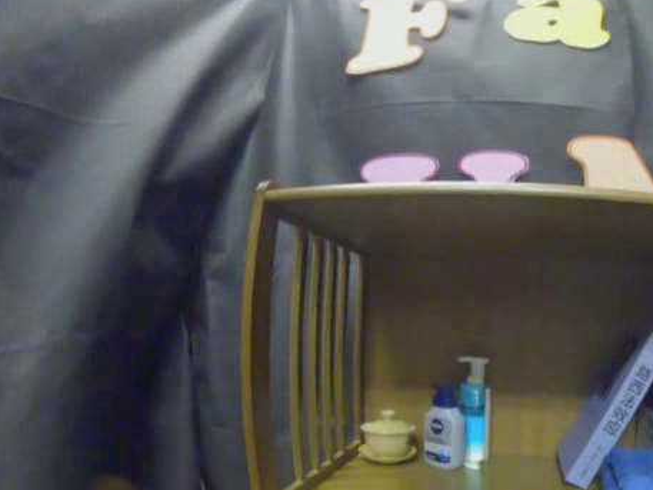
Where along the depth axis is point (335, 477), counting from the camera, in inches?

22.0 in.

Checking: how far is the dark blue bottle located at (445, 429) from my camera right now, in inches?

23.0 in.

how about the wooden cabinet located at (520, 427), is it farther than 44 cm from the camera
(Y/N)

Y.

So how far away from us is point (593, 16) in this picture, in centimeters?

84.8 cm.

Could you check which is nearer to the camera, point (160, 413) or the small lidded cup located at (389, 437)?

The small lidded cup located at (389, 437).

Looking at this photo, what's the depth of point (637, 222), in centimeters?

40.5 cm.

